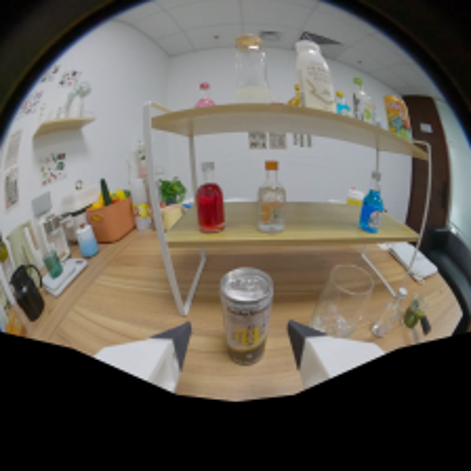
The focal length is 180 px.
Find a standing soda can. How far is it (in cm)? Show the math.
Position in the image: (247, 314)
Opposite edges: (223, 316), (268, 316)
Span in pixels = 268 − 223 = 45 px
Real span ≈ 4.5 cm
Depth = focal length × real span ÷ span in pixels = 180 × 4.5 ÷ 45 = 18.0 cm
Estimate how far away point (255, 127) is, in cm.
27.9
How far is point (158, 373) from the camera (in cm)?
6.2
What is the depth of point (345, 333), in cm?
18.1
